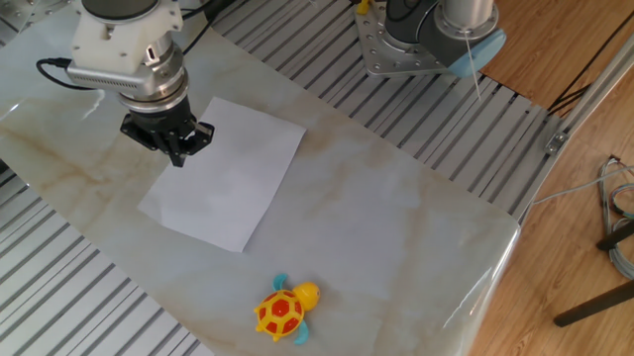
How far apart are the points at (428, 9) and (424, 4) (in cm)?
1.4
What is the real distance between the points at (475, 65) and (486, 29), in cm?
8.9
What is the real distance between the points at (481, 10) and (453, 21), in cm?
5.3
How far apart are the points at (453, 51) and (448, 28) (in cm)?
5.2
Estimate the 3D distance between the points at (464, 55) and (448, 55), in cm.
3.4
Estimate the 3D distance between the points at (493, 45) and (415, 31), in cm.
15.7
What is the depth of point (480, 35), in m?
0.822
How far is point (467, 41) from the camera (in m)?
0.830
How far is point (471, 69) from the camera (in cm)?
89.5
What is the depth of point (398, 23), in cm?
96.3
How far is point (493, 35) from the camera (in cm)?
84.1
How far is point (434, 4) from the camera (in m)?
0.890
